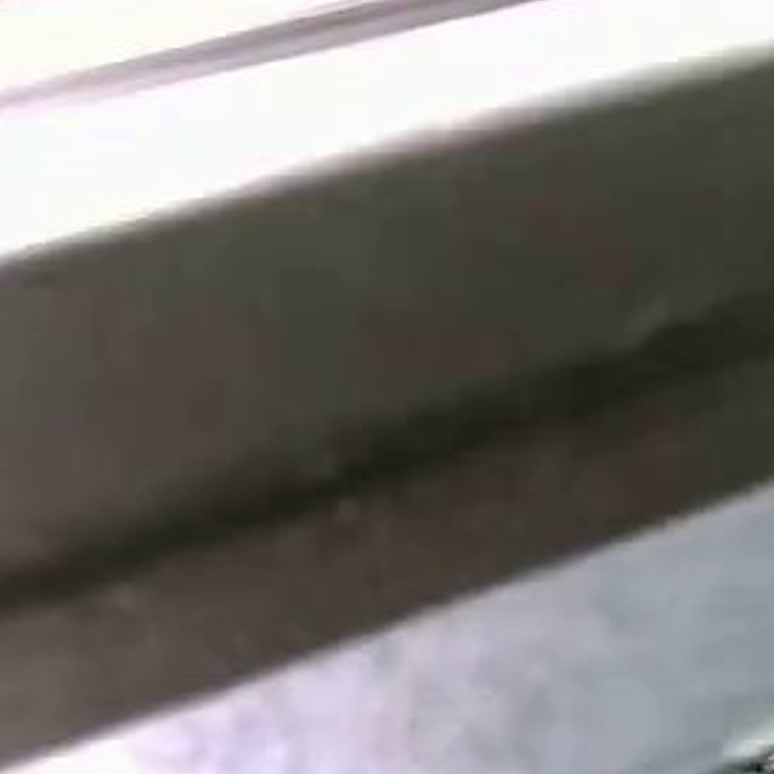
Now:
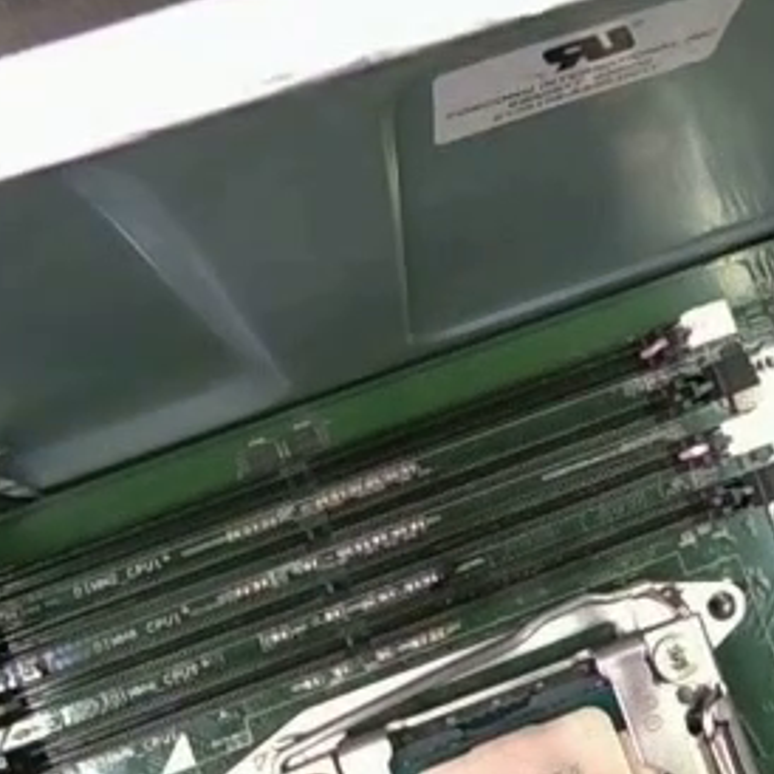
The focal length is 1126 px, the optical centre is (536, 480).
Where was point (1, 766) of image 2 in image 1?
out of view
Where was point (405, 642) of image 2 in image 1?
out of view
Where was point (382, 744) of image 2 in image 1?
out of view
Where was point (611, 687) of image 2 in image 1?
out of view
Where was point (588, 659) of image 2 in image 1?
out of view
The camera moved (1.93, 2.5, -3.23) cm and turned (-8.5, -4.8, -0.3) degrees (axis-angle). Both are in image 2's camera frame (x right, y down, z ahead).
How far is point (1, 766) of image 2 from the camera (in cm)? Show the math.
In image 1: out of view, so can't triangulate
Estimated depth ≈ 18.6 cm
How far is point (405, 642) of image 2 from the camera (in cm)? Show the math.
In image 1: out of view, so can't triangulate
Estimated depth ≈ 20.5 cm
